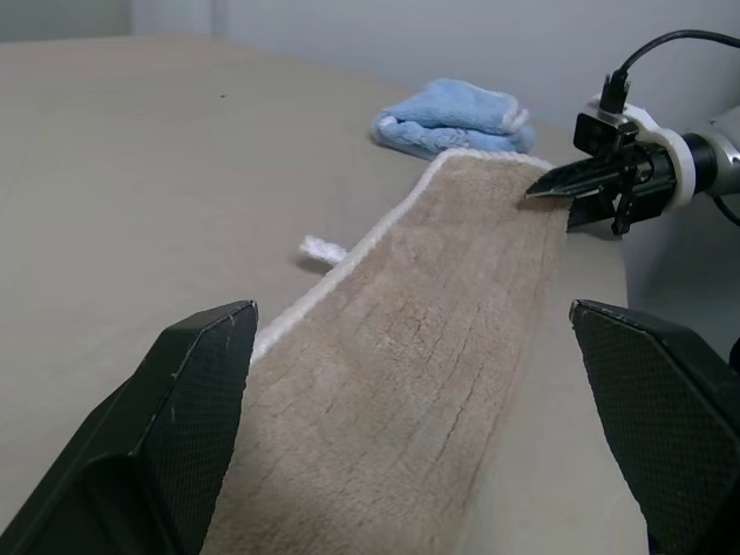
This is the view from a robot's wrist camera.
(1) What's the z-distance of the spot at pixel column 469, row 96 from the camera in centimeters? Roughly is fine.
Solution: 52
(2) does the camera sit more than 10 cm from the spot at pixel column 408, row 262
Yes or no?
Solution: Yes
(3) Need depth of the spot at pixel column 630, row 336 from the camera. Give it in centimeters. Roughly is fine.
Solution: 8
(4) How far back from the lens is the spot at pixel column 326, row 499 in centimeters? Roughly is fine.
Solution: 15
